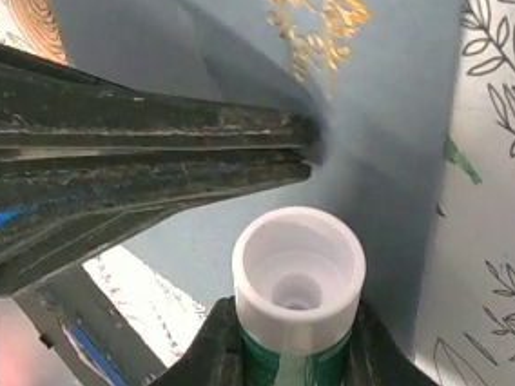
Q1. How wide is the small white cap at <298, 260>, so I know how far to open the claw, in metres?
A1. 0.019 metres

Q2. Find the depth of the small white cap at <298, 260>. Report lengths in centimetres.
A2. 11.2 centimetres

